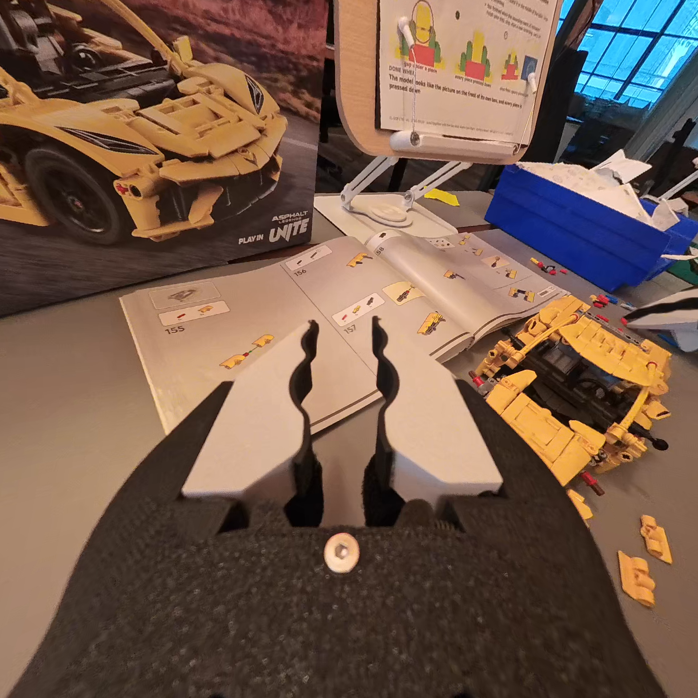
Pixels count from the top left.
- the spot at pixel (373, 685) vs the spot at pixel (658, 318) nearer camera: The spot at pixel (373, 685)
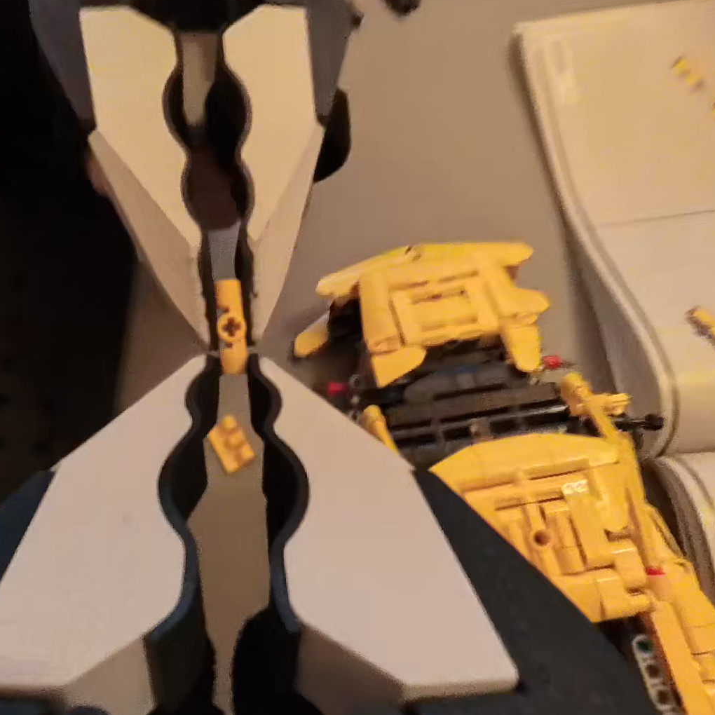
- the spot at pixel (137, 2) vs the spot at pixel (447, 652) nearer camera: The spot at pixel (447, 652)
